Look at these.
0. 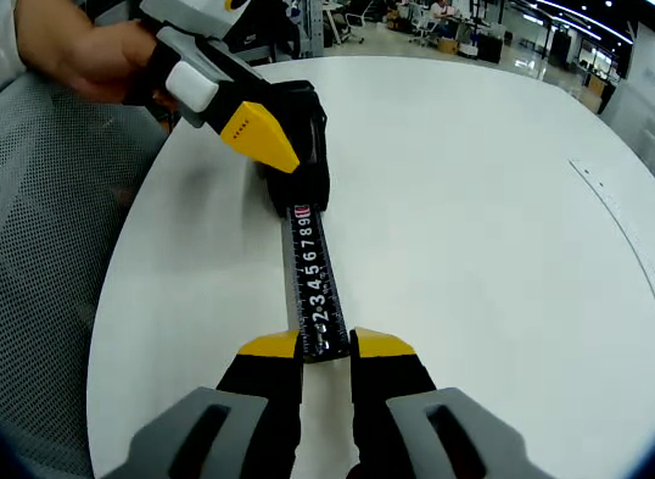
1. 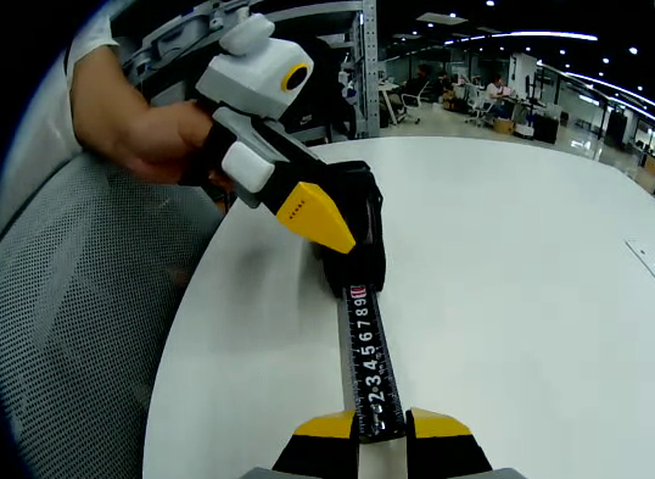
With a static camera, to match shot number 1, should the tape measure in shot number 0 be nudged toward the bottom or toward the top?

toward the bottom

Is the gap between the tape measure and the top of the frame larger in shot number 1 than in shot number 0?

yes

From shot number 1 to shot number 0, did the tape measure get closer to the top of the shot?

yes

